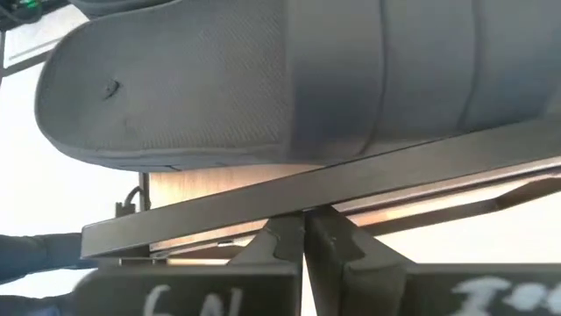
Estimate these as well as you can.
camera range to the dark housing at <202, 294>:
3.5 cm
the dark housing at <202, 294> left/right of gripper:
Left
